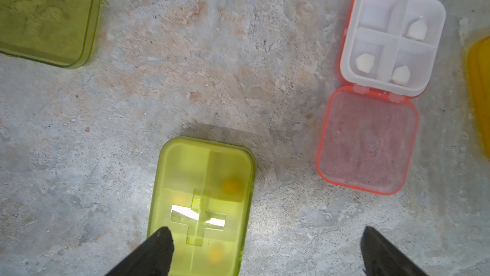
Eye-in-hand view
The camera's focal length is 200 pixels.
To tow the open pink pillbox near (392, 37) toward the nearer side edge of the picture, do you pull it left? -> No
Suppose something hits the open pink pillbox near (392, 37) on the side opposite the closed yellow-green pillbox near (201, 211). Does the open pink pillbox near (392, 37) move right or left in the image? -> Left
